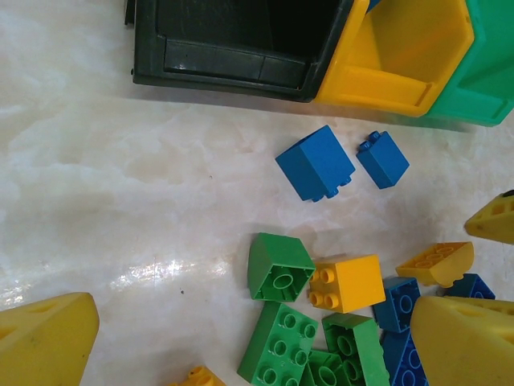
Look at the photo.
What's the actual width across the yellow brick? I need it in centimetres.
3.2

wondering how long the yellow brick is
I need it in centimetres.
5.0

Tell me how far into the scene the yellow brick sits, measured from the camera. I need it in centimetres.
20.2

